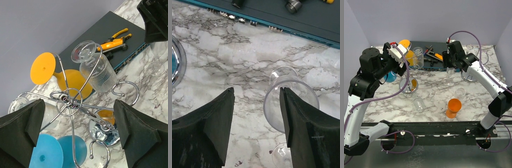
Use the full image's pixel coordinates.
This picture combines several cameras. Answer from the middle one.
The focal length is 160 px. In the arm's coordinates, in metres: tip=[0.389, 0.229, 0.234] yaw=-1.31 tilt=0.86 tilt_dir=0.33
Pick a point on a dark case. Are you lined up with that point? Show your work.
Dark case: at (255, 9)
Spot straight below the gripper: (270, 78)
Offset right in the image ≈ -0.025 m
Offset up in the image ≈ 0.137 m
Image right, in the arm's axes = (cos(yaw), sin(yaw)) = (cos(-1.31), sin(-1.31)) = (0.258, -0.966)
Image up, in the arm's axes = (-sin(yaw), cos(yaw)) = (0.966, 0.258)
Move = offset right × image right + offset up × image up = -0.025 × (0.258, -0.966) + 0.137 × (0.966, 0.258) = (0.126, 0.059) m
Goal = tip + move = (0.389, 0.229) + (0.126, 0.059) = (0.515, 0.288) m
Distance to move = √(0.126² + 0.059²) = 0.139 m
Lined up (within 0.02 m)? 0.139 ≥ 0.02, so no
